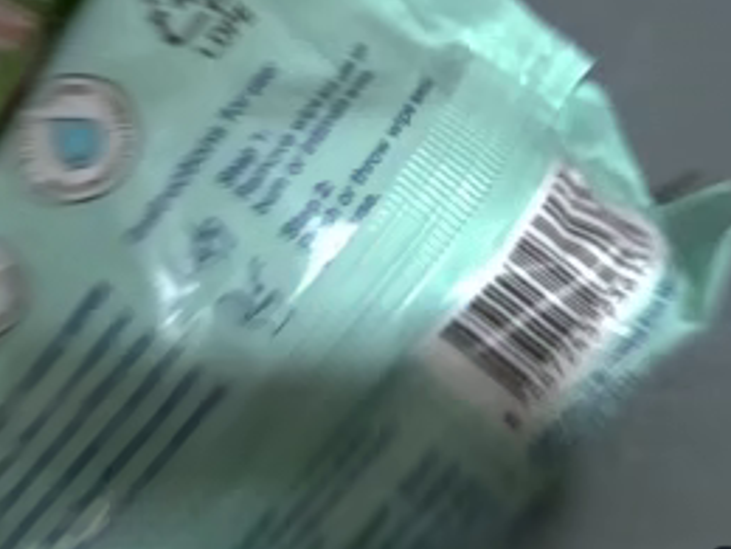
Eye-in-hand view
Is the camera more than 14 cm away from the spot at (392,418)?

no

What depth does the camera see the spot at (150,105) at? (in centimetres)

9.2 cm

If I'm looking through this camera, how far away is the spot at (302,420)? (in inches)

3.8 in

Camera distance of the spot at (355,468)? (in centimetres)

9.7 cm

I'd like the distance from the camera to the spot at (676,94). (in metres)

0.119 m

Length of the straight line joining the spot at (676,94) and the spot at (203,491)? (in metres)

0.076 m

